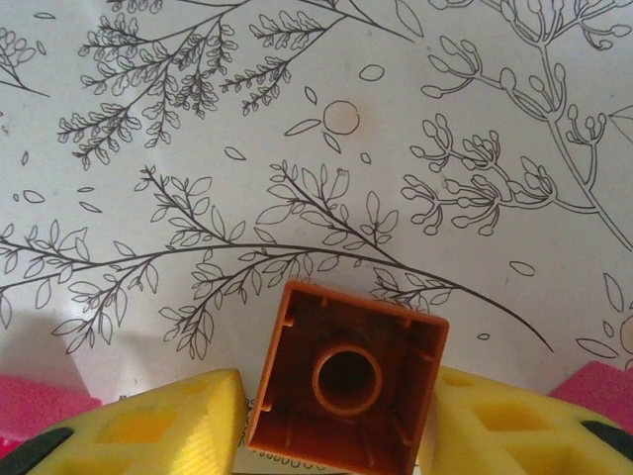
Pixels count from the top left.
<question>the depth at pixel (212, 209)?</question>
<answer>The camera is 9.5 centimeters from pixel (212, 209).</answer>
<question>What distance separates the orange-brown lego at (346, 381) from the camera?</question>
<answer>The orange-brown lego at (346, 381) sits about 8.5 centimeters away.</answer>
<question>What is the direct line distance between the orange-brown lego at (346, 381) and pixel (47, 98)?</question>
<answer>About 9.9 centimeters, straight-line.</answer>
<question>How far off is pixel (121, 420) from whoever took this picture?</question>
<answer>Somewhere near 6.8 centimeters.</answer>
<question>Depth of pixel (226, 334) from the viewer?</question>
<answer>Estimated at 9.4 centimeters.</answer>
